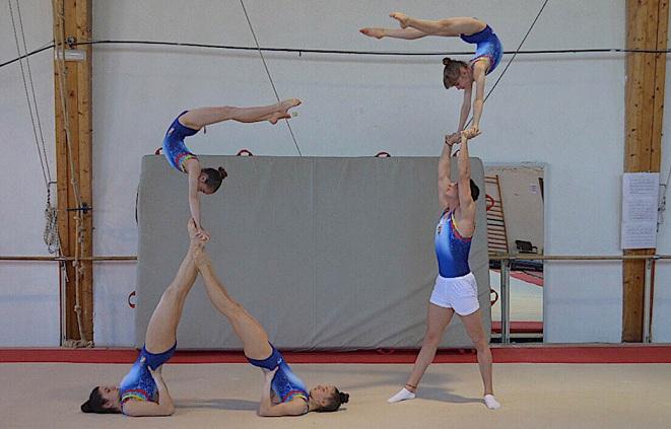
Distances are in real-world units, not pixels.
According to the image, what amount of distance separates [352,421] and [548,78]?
12.8 ft

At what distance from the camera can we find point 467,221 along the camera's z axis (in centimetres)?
433

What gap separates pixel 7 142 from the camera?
644cm

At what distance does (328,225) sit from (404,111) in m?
1.39

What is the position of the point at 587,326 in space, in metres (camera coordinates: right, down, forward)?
(2.24, 0.99, 6.68)

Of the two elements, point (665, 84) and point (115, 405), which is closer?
point (115, 405)

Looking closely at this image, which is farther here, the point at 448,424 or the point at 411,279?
the point at 411,279

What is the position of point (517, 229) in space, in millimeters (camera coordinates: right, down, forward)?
(1579, 132, 6523)

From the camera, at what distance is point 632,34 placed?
6.55m

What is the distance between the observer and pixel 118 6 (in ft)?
21.3

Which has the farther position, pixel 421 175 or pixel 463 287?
pixel 421 175

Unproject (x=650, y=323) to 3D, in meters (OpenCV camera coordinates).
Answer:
(2.74, 0.95, 6.54)

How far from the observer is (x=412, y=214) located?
5.98 metres

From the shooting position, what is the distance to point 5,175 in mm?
6438

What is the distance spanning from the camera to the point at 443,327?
4.47 m

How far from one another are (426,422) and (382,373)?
4.15 ft

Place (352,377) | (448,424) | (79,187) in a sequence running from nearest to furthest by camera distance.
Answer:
(448,424)
(352,377)
(79,187)

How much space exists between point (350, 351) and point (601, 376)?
192 cm

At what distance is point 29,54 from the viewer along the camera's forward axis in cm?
638

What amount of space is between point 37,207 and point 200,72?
5.98ft

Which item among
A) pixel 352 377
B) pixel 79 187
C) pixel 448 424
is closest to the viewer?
pixel 448 424

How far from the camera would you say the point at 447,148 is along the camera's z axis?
14.8 ft

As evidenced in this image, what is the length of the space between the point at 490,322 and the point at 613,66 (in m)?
2.61
